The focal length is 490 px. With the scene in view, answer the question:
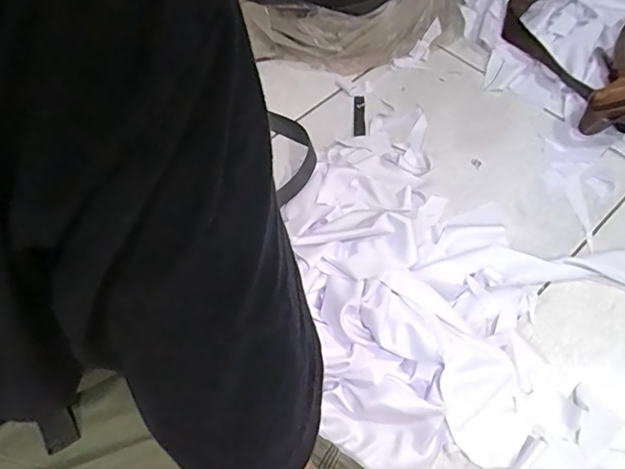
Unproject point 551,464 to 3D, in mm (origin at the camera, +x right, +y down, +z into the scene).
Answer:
(233, 225, 498)

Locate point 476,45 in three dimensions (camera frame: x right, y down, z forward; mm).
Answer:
(262, -304, 810)

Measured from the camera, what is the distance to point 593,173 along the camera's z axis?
0.685 m

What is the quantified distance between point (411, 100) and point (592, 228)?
30.6 cm

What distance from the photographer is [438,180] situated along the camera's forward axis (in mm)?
675

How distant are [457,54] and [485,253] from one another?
38.1 cm

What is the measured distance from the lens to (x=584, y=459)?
50.4cm

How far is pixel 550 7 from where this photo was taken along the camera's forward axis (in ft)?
2.521

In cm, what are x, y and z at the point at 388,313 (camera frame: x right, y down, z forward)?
(7.9, 8.4, 52.6)

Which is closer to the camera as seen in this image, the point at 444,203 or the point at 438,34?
the point at 444,203

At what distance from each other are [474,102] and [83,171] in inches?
28.37

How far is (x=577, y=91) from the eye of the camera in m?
0.745

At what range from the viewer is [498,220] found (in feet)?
2.094

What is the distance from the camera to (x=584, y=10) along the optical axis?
773 millimetres

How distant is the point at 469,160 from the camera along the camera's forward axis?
694mm

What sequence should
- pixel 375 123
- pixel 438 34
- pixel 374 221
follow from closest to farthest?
pixel 374 221, pixel 375 123, pixel 438 34

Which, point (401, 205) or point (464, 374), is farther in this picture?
point (401, 205)

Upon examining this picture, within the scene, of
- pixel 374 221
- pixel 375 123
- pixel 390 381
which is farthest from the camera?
pixel 375 123

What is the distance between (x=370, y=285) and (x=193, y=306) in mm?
352

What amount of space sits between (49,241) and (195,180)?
0.175 ft

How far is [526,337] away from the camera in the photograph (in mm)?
560

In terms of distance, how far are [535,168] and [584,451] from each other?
358mm

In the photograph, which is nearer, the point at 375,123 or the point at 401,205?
the point at 401,205
